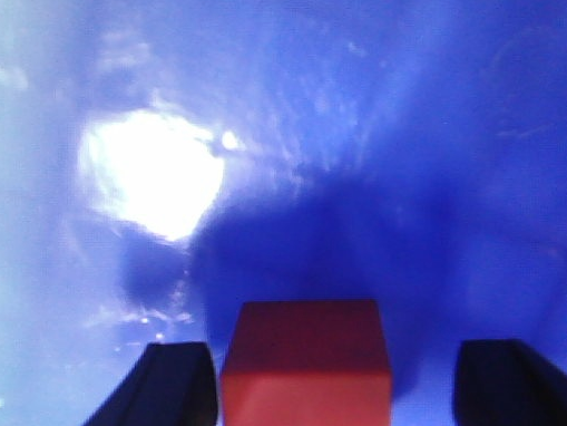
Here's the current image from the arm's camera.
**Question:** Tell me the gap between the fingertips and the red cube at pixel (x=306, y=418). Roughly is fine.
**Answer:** 0.01 m

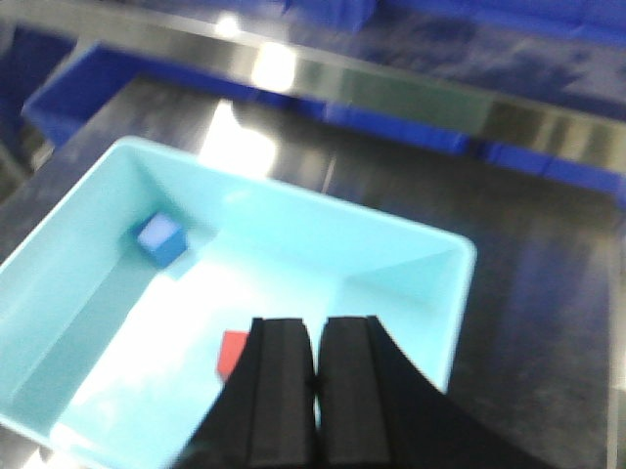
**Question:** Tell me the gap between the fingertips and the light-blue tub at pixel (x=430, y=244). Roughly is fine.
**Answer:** 0.28 m

